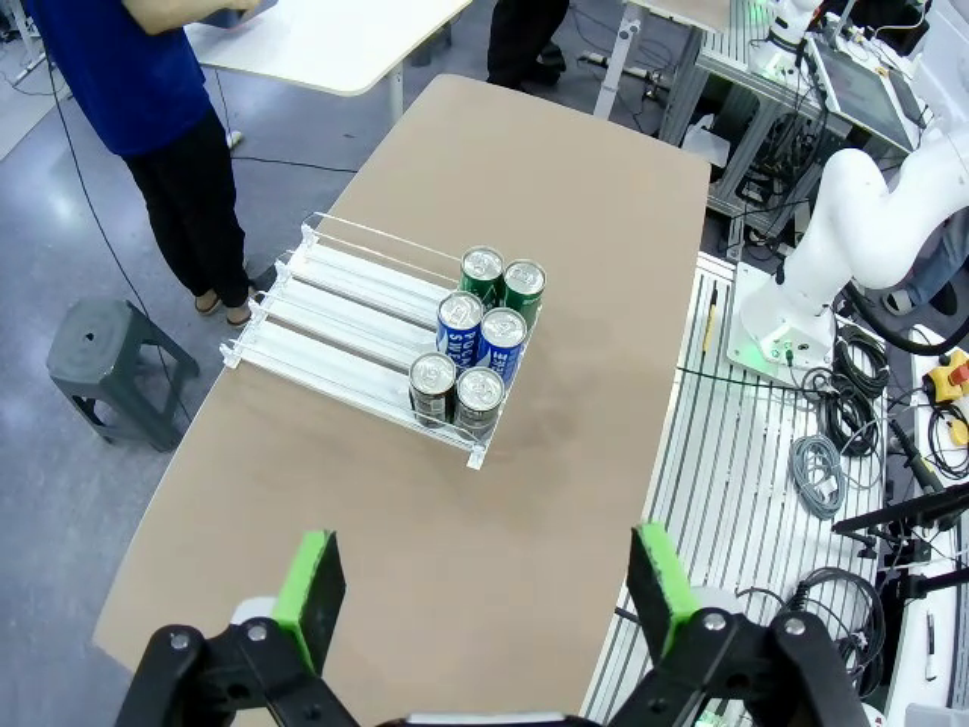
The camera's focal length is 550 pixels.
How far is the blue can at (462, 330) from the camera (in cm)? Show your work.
True size ≈ 4.6 cm
Opposite edges: (438, 329), (479, 331)
Size in the image = √((479 − 438)² + (331 − 329)²) = 41 px
Depth = focal length × true size / size in the image = 550 × 4.6 / 41 = 61.7 cm
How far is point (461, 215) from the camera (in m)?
0.854
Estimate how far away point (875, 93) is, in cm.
150.8
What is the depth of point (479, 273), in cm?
63.4
